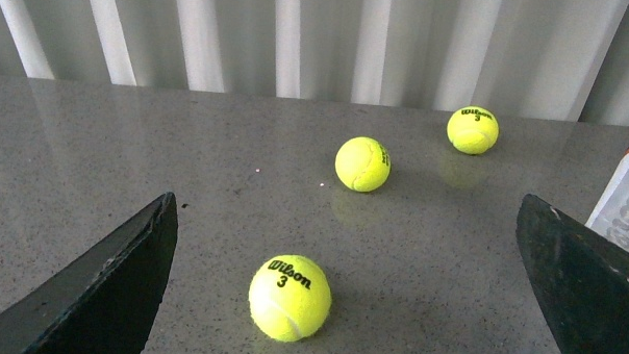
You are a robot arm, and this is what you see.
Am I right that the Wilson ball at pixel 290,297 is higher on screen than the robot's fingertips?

no

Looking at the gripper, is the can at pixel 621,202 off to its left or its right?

right

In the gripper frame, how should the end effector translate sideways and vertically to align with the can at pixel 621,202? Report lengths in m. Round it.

0.23 metres right; 0.13 metres down

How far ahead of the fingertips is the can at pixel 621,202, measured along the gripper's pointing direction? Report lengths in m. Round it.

0.16 metres

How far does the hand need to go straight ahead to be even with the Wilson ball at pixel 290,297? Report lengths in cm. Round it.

13 centimetres

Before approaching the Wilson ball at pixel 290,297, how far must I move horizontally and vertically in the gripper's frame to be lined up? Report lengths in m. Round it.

0.02 metres left; 0.21 metres down

